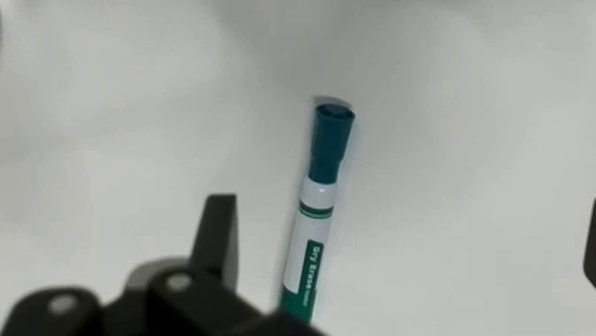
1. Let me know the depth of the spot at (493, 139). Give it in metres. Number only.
0.299
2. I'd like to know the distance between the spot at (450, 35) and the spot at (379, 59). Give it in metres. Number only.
0.032
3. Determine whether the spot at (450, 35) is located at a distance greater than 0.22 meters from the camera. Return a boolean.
True
